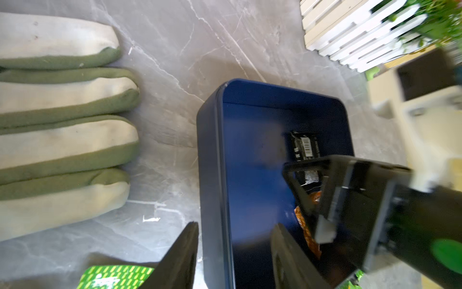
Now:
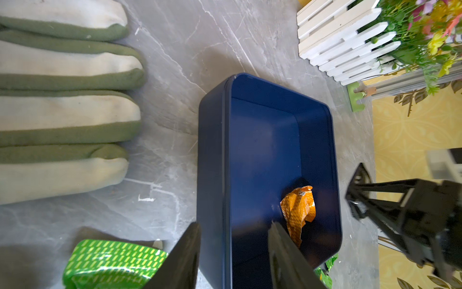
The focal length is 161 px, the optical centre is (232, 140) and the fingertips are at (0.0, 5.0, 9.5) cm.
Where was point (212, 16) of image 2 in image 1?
[206, 23]
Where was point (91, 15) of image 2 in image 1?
[83, 43]
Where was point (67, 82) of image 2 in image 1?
[64, 113]
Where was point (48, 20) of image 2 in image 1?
[41, 55]
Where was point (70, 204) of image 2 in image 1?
[77, 231]
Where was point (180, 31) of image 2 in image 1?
[174, 43]
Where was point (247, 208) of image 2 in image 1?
[254, 218]
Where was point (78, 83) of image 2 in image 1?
[73, 113]
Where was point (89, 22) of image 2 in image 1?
[81, 50]
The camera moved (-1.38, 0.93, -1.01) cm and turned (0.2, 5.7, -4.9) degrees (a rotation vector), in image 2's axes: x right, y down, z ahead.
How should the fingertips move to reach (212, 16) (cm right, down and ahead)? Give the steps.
In image 1: (206, 23)
Lens distortion: small
Corrected for the turn = (206, 23) rotated by (-0.2, -5.7, 4.9) degrees = (200, 19)
Shift in x = 200 - 212 = -12 px
Pixels from centre = 200 - 232 = -32 px
Depth = (focal length * move right - pixels from centre * move ahead) / shift = (161 * (-1.38) - (-32) * (-1.01)) / (-12) = (-222.18 - 32.32) / (-12) = -254.5 / (-12) = 21.2 cm
Right of the camera ≈ -2.6 cm
Down from the camera ≈ -15.2 cm
Offset = (right, down, depth) - fingertips = (-2.6, -15.2, 21.2) - (0.0, 5.0, 9.5) = (-2.6, -20.2, 11.7) cm
Is that point where the fingertips would close? no
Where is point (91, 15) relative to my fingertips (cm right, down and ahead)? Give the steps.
In image 1: (83, 43)
Lens distortion: small
Corrected for the turn = (83, 43) rotated by (-0.2, -5.7, 4.9) degrees = (61, 19)
Shift in x = 61 - 91 = -30 px
Pixels from centre = 61 - 232 = -171 px
Depth = (focal length * move right - pixels from centre * move ahead) / shift = (161 * (-1.38) - (-171) * (-1.01)) / (-30) = (-222.18 - 172.71) / (-30) = -394.89 / (-30) = 13.2 cm
Right of the camera ≈ -11.6 cm
Down from the camera ≈ -9.6 cm
Offset = (right, down, depth) - fingertips = (-11.6, -9.6, 13.2) - (0.0, 5.0, 9.5) = (-11.6, -14.6, 3.7) cm
Is that point where the fingertips would close? no
